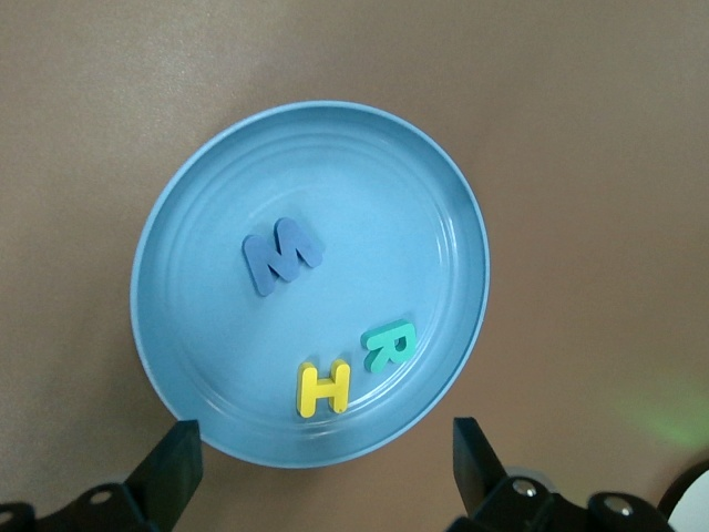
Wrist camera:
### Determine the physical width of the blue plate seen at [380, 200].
193 mm.

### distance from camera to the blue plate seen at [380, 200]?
250 mm.

